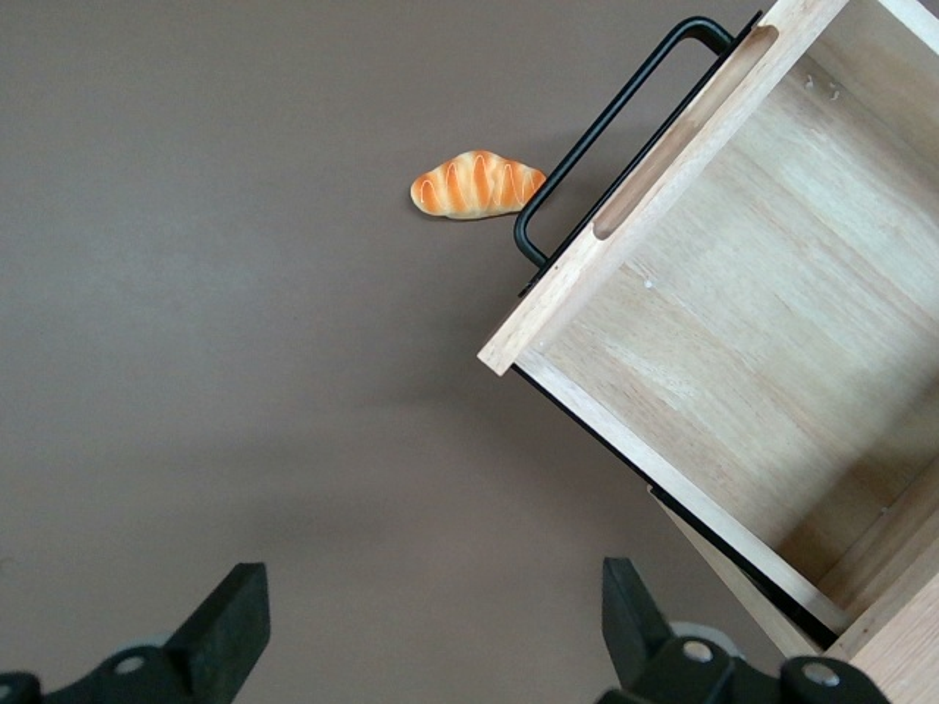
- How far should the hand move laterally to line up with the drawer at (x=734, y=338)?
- right: 18.7cm
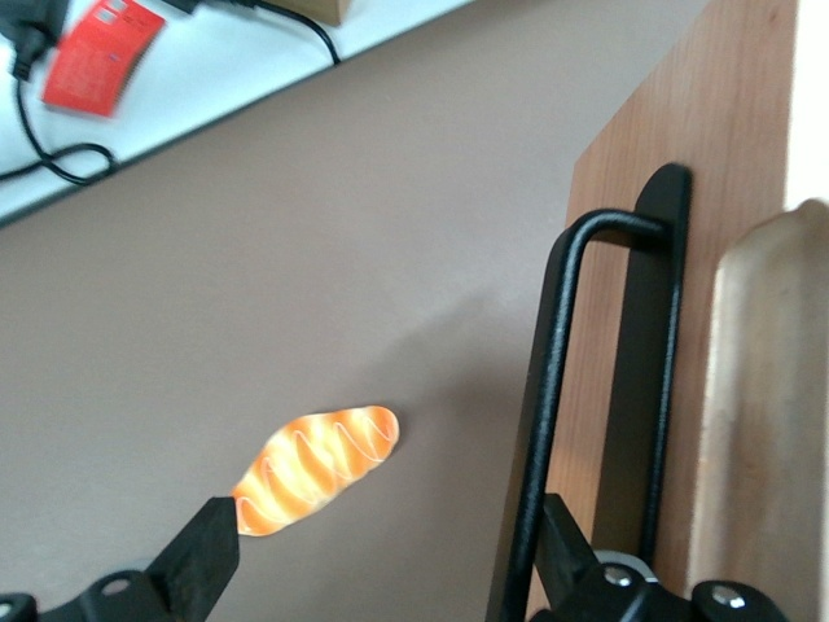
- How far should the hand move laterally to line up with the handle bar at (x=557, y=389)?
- right: 5.1cm
